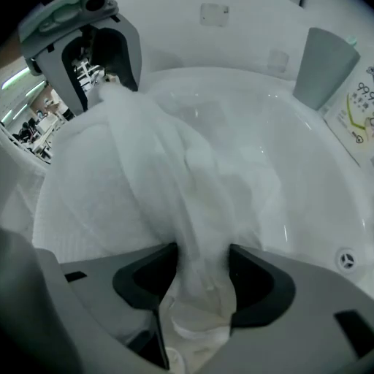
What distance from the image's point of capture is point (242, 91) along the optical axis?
11.3cm

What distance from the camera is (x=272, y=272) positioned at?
0.128 feet

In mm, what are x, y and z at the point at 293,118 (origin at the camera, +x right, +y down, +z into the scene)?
(143, -98, 96)

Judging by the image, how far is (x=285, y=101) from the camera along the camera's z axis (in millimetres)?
96

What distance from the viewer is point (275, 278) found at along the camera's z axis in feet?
0.109

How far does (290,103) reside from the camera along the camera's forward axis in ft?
0.302

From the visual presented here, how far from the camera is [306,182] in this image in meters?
0.091

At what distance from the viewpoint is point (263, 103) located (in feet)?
0.377

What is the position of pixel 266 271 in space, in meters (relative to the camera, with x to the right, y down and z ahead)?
(0.042, 0.047, 0.042)

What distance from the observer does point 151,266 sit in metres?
0.056
